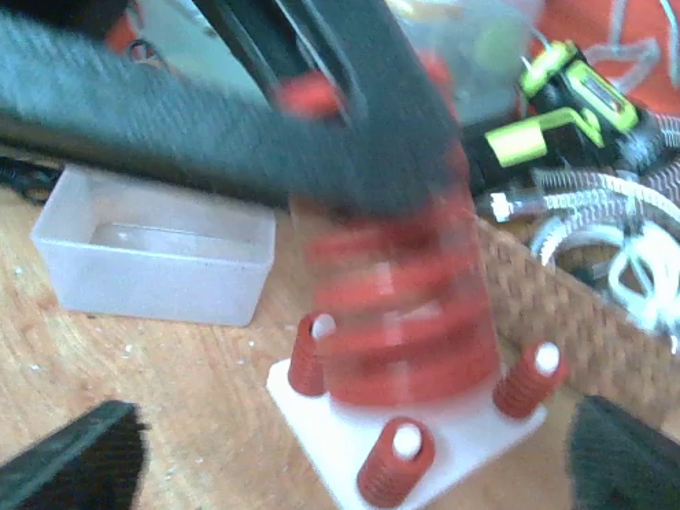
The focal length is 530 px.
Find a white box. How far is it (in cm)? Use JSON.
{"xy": [141, 235], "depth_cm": 42.8}
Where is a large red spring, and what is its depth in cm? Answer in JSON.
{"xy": [403, 291], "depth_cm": 7.1}
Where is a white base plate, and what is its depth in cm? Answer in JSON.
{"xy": [336, 435], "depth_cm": 32.6}
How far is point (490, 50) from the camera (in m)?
0.45
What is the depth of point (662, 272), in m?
0.40
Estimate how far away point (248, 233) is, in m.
0.44
